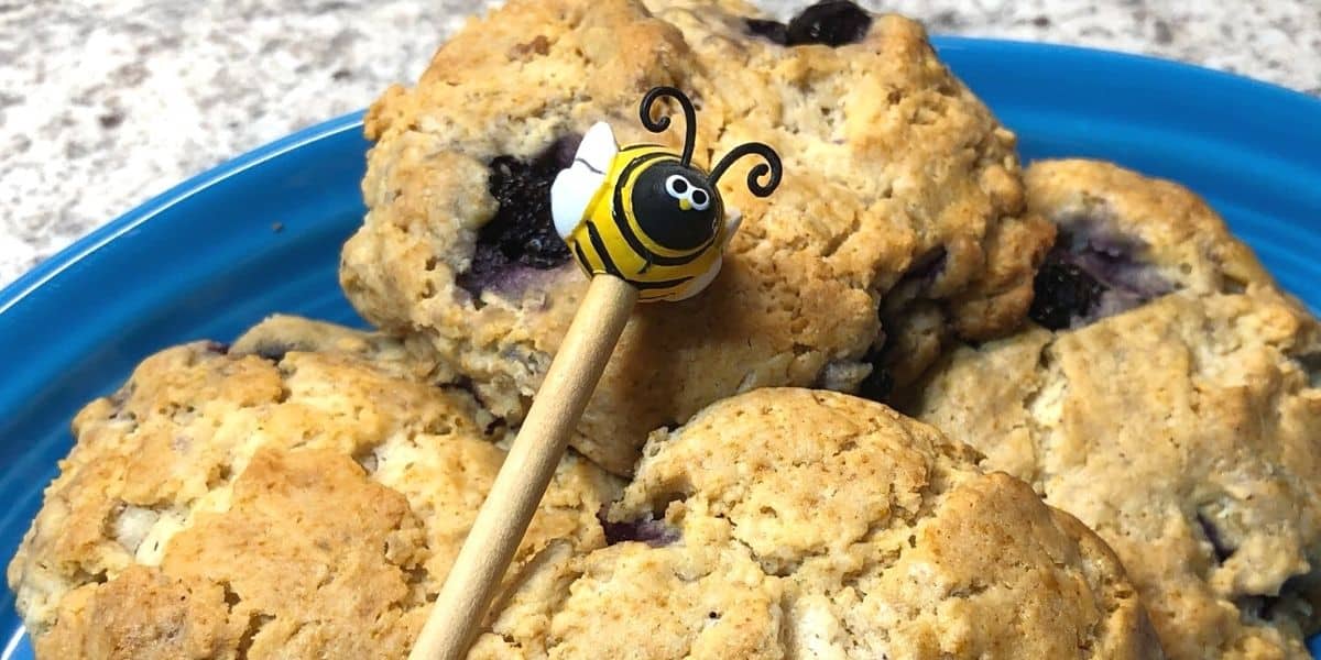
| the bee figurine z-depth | 0.207 meters |
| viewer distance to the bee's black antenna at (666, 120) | 0.215 meters |
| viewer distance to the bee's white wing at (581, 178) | 0.213 meters |
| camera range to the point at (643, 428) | 0.226 meters |
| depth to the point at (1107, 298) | 0.252 meters |
